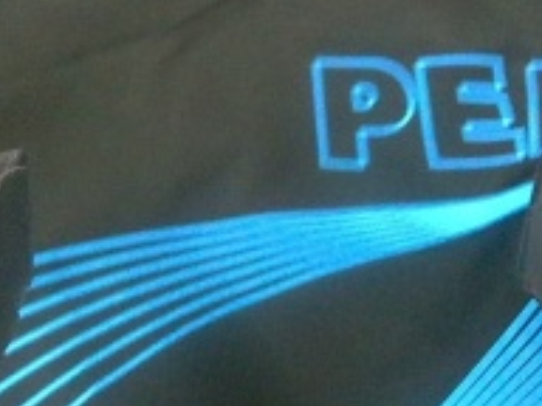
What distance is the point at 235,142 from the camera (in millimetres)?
200

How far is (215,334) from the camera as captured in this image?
170 millimetres

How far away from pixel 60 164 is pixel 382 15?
0.126 metres

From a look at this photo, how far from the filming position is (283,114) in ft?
0.675

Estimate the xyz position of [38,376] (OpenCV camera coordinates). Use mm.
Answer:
(-63, 47, 165)

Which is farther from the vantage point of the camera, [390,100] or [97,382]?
[390,100]

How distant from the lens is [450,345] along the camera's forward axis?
169 mm

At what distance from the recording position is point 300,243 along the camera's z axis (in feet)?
0.599

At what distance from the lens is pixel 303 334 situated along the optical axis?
0.561ft

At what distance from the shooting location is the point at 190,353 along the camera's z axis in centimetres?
16.8

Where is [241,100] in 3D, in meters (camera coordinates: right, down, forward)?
(-0.010, -0.035, 0.207)

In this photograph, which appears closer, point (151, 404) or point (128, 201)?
point (151, 404)

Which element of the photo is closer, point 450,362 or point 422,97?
point 450,362

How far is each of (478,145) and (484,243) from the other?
0.034 metres

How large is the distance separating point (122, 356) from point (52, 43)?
4.89 inches

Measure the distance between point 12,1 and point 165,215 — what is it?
0.423ft

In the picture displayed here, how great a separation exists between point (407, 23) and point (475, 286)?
98mm

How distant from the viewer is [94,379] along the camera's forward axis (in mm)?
164

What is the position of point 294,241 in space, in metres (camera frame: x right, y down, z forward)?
(0.007, 0.011, 0.183)

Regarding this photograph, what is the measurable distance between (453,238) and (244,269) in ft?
0.199

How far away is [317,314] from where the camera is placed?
174 mm
